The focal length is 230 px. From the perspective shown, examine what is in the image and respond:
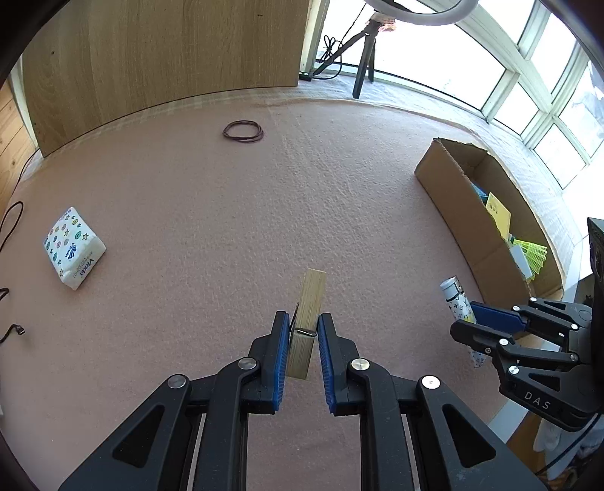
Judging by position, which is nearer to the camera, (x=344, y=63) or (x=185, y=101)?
(x=185, y=101)

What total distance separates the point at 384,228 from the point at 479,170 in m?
0.266

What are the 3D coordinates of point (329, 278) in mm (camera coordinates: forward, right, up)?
(187, 21, -17)

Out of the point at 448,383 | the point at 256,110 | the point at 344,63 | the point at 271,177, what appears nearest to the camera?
the point at 448,383

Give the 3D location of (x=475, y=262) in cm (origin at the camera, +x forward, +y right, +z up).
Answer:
(20.9, 19.4, -0.5)

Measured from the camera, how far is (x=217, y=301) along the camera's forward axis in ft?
0.534

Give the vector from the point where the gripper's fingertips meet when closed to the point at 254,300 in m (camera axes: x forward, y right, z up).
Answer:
(0.038, -0.036, 0.003)

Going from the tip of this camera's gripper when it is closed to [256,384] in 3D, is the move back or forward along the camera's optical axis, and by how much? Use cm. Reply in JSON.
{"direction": "back", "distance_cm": 5.9}

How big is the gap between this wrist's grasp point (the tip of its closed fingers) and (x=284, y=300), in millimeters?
44

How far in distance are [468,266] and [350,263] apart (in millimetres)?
155

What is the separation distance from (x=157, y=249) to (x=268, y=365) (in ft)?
0.501

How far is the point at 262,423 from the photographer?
12.7cm

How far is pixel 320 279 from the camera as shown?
0.132 m

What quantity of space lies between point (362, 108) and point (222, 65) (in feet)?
0.865

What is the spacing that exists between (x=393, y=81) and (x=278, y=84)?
38.6cm

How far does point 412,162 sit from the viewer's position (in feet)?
0.963

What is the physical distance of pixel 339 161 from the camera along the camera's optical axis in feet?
0.849

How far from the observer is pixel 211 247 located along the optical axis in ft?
0.595

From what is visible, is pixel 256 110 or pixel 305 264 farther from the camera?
pixel 256 110

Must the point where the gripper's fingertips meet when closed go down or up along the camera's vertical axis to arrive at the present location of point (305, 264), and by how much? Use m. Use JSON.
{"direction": "up", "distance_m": 0.029}

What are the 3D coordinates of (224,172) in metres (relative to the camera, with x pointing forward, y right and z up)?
(0.222, -0.082, 0.090)

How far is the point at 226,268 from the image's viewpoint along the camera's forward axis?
17.6 centimetres

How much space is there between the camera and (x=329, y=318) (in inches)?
4.60

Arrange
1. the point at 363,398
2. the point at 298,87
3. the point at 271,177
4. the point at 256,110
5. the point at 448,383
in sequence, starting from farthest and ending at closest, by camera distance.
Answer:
the point at 298,87 > the point at 256,110 > the point at 271,177 > the point at 448,383 > the point at 363,398

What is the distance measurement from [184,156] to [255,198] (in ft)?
0.371

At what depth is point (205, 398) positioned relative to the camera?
0.065 metres

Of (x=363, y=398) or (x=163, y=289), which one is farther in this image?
(x=163, y=289)
